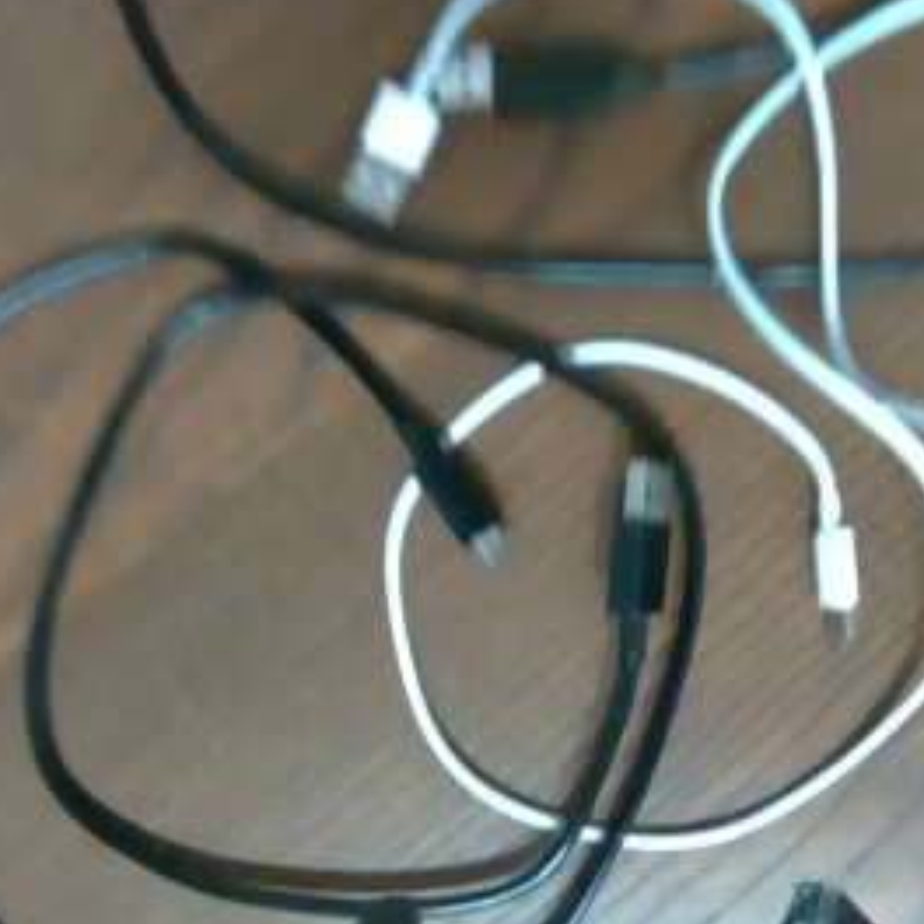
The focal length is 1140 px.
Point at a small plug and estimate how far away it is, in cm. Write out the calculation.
Location: (404, 117)
Endpoints: (361, 211), (419, 95)
Span in the image = sqrt((419 - 361)^2 + (211 - 95)^2) = 130 px
True span ≈ 2.8 cm
Depth = focal length * true span / span in the image = 1140 * 2.8 / 130 = 24.6 cm
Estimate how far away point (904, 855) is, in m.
0.260
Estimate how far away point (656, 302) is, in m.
0.256
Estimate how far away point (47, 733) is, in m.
0.261
